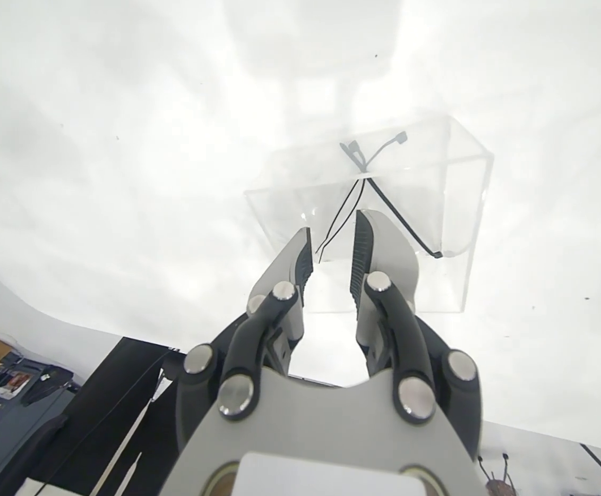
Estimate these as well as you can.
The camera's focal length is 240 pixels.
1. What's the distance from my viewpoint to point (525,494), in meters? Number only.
3.17
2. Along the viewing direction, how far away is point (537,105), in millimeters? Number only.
83
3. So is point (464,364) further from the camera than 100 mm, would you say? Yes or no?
No
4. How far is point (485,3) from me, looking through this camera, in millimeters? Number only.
68
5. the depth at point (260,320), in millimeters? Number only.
78
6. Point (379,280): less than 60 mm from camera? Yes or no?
No
